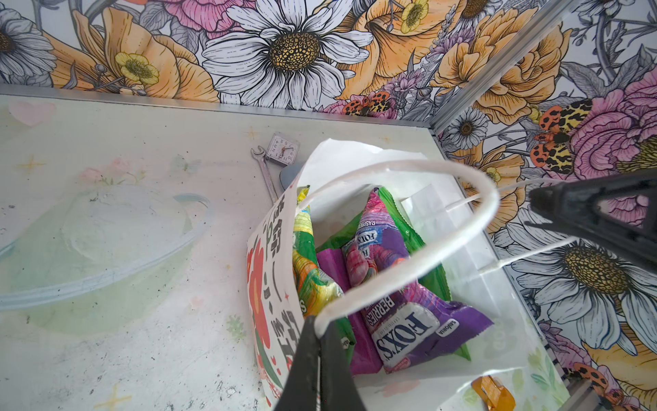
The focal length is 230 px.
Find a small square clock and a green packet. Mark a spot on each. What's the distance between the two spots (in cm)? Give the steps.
Small square clock: at (284, 147), depth ≈ 47.9 cm
Green packet: at (318, 290), depth ≈ 19.5 cm
Gap in the image plane ≈ 18.5 cm
Depth gap = 47.9 - 19.5 = 28.4 cm
Total distance = √(gap in the image plane² + depth gap²) = √(18.5² + 28.4²) = 33.9 cm
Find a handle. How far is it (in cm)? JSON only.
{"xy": [357, 301], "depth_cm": 9.5}
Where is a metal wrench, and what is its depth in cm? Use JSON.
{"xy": [258, 156], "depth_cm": 47.1}
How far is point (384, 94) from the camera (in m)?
0.643
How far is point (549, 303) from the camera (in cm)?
59.2
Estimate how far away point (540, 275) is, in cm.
60.4
